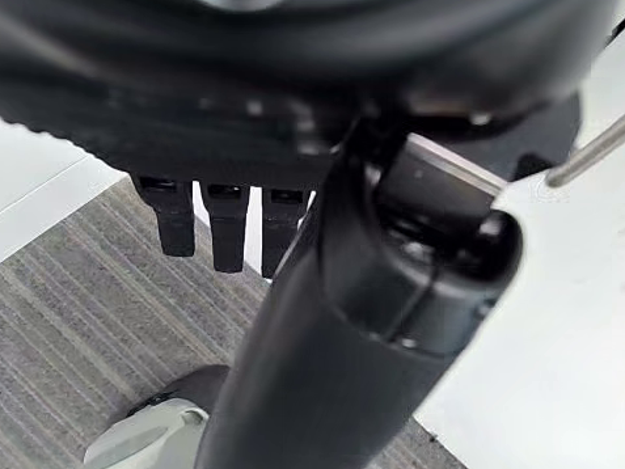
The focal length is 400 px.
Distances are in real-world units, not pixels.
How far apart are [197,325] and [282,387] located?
608 mm

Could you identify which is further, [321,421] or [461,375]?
[461,375]

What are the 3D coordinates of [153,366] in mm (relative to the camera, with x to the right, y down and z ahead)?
(-245, 203, 587)

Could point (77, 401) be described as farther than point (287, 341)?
Yes

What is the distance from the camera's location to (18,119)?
5.7 cm

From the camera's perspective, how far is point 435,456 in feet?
2.116

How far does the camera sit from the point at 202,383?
0.580 metres

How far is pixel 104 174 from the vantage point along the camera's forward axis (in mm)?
696

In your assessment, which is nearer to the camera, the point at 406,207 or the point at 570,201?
the point at 406,207

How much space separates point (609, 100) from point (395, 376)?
192 mm

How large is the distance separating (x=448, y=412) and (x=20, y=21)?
2.265ft

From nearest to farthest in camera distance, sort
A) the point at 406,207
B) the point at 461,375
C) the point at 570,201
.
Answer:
the point at 406,207 < the point at 570,201 < the point at 461,375

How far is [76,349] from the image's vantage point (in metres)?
0.569

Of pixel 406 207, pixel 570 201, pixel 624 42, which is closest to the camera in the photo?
pixel 406 207

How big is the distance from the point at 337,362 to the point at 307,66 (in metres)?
0.040

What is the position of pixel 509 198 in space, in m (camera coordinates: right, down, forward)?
(0.124, -0.022, 0.264)

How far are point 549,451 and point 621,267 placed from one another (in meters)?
0.351

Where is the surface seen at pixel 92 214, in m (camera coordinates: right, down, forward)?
(-0.367, -0.033, 0.660)

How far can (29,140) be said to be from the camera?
54.1 centimetres

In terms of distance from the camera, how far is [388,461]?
62.8 centimetres

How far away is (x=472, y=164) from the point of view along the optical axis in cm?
5.4

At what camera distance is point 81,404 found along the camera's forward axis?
54.1 cm
